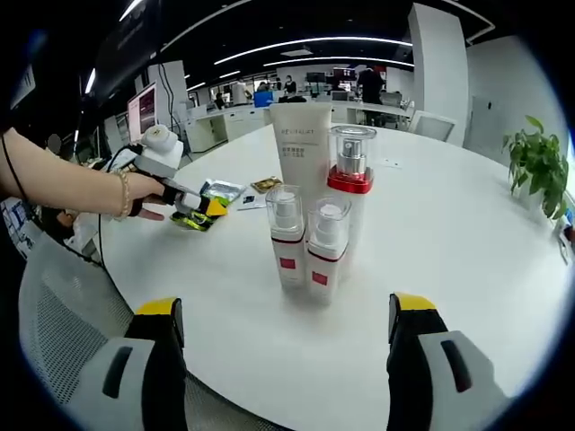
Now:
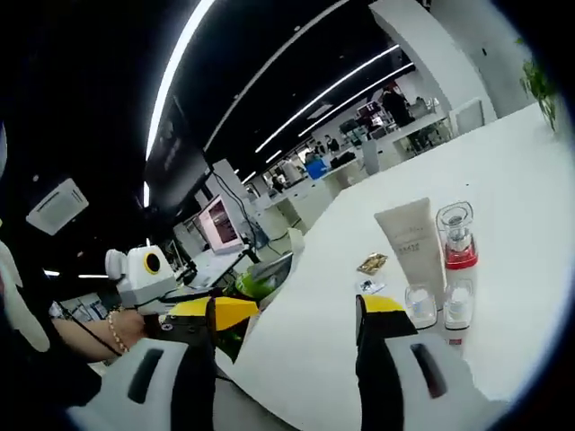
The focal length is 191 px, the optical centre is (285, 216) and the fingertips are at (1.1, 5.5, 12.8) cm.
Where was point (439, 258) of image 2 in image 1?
[324, 174]
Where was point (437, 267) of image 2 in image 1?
[319, 183]
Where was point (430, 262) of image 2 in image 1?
[312, 175]
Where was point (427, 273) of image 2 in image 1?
[305, 187]
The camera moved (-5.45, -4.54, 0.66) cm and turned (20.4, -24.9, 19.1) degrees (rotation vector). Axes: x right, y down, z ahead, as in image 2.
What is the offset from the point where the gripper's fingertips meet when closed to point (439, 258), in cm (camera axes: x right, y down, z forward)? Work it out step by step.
Match in image 1: (324, 174)
Lens distortion: too large to triangulate
Depth by eye: about 14.1 cm
Right of the camera: about 15.5 cm
Down from the camera: about 4.2 cm
From the fingertips = (right, down, depth) - fingertips = (15.5, 4.2, 14.1) - (1.1, 5.5, 12.8) = (14.4, -1.3, 1.3) cm
Between the fingers? no
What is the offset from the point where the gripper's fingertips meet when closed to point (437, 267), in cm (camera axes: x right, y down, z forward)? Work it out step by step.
Match in image 1: (319, 183)
Lens distortion: too large to triangulate
Depth by eye: about 14.4 cm
Right of the camera: about 15.7 cm
Down from the camera: about 5.3 cm
From the fingertips = (right, down, depth) - fingertips = (15.7, 5.3, 14.4) - (1.1, 5.5, 12.8) = (14.6, -0.2, 1.6) cm
Between the fingers? no
